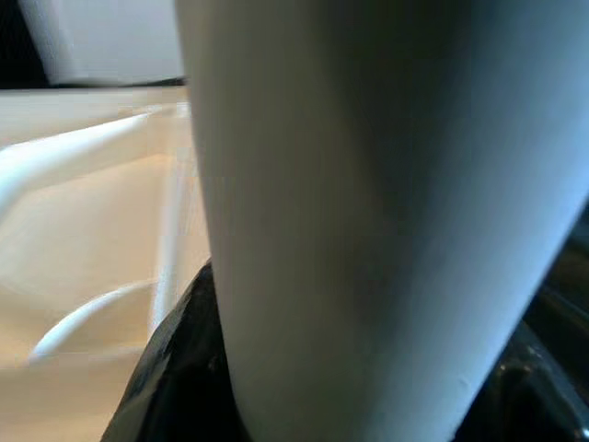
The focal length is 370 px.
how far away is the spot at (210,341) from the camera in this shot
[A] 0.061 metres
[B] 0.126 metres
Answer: [A]
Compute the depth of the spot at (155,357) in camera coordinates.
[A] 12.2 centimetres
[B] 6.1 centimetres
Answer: [B]
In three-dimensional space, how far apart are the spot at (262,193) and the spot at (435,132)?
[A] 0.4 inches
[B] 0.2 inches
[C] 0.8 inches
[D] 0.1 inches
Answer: [C]
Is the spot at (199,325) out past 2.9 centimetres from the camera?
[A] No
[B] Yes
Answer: [B]
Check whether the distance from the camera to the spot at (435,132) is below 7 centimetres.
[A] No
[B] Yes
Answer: [B]
